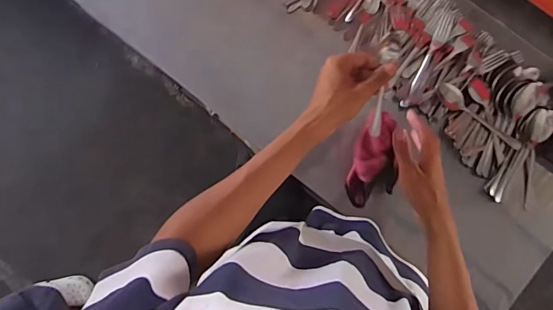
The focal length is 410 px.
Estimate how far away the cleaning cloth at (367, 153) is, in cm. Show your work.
Edge pixels: (386, 110), (364, 206)
Real size across the line of sight ≈ 16.7 cm
Size in pixels = √((386 − 364)² + (206 − 110)²) = 98 px
Distance = focal length × real size / size in pixels = 410 × 16.7 / 98 = 69.9 cm
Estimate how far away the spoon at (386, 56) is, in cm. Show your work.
Edge pixels: (392, 32), (377, 136)
Real size across the line of sight ≈ 13.7 cm
Size in pixels = √((392 − 377)² + (136 − 32)²) = 105 px
Distance = focal length × real size / size in pixels = 410 × 13.7 / 105 = 53.5 cm
